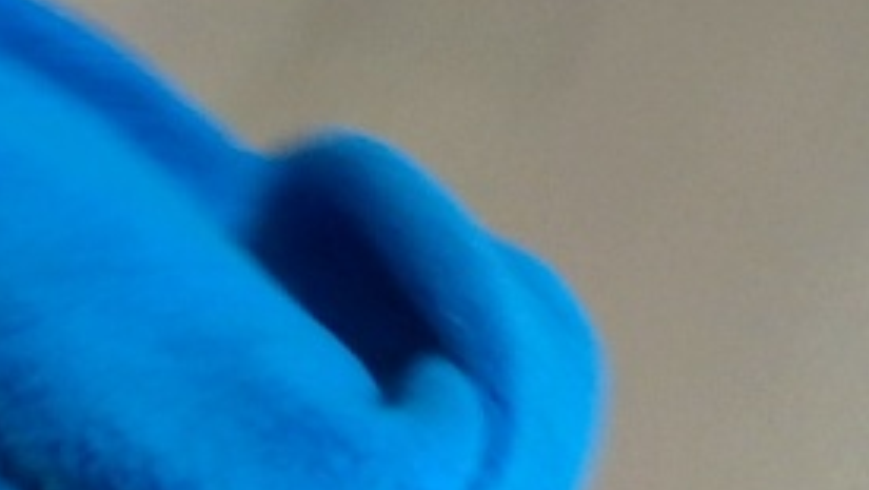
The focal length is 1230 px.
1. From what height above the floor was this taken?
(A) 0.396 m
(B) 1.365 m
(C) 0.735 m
(A)
